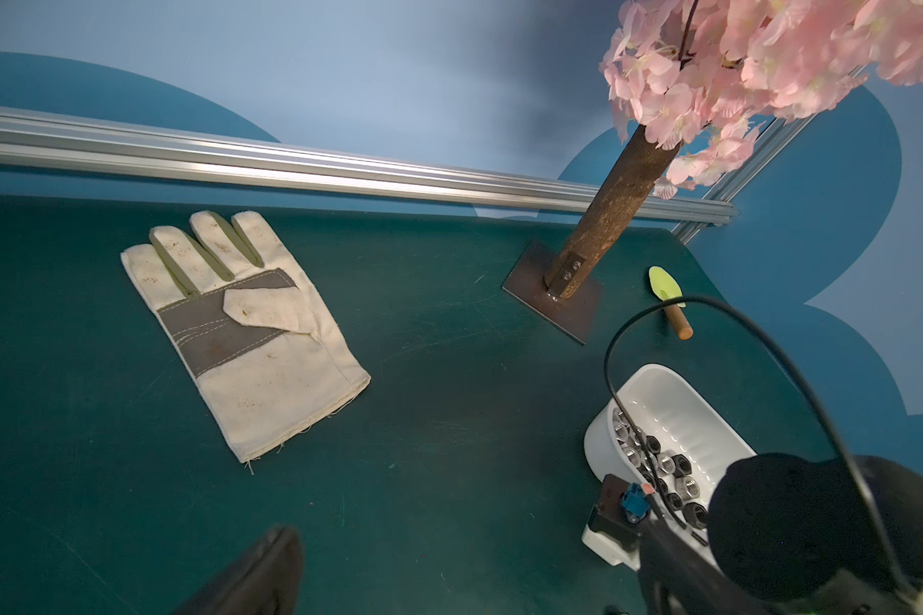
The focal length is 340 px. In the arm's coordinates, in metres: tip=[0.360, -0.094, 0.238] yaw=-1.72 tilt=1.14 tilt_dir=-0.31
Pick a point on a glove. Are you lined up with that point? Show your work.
Glove: at (230, 295)
Spot straight below the gripper: (373, 574)
Gap right in the picture ≈ -0.171 m
Gap up in the picture ≈ 0.207 m
Picture right, in the arm's axes = (cos(yaw), sin(yaw)) = (cos(-1.72), sin(-1.72)) = (-0.149, -0.989)
Picture up, in the arm's axes = (-sin(yaw), cos(yaw)) = (0.989, -0.149)
Move = gap right × picture right + gap up × picture up = -0.171 × (-0.149, -0.989) + 0.207 × (0.989, -0.149) = (0.230, 0.138) m
Target = tip + move = (0.360, -0.094) + (0.230, 0.138) = (0.590, 0.044) m
Distance to move = √(0.230² + 0.138²) = 0.268 m
Lined up (within 0.02 m)? 0.268 ≥ 0.02, so no
